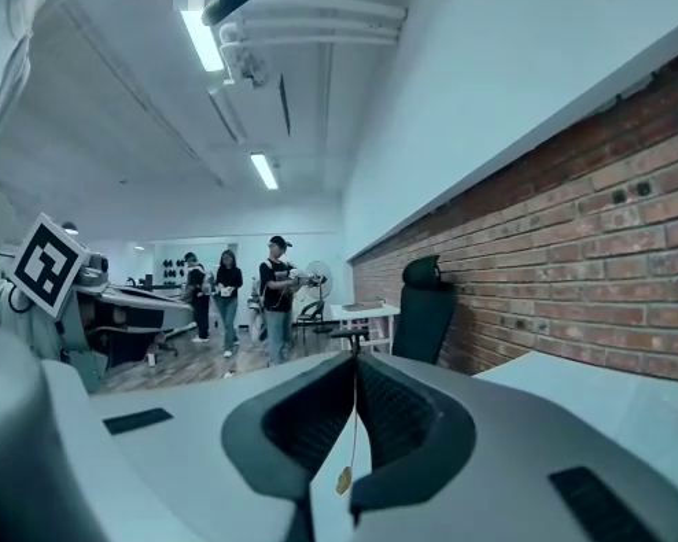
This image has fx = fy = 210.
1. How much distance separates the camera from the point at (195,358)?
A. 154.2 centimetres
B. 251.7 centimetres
B.
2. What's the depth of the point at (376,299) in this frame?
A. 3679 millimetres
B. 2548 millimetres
B.
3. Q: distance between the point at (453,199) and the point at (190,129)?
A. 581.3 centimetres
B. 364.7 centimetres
B.
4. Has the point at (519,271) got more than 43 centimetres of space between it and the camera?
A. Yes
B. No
A.
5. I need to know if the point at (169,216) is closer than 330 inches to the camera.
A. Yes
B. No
A.
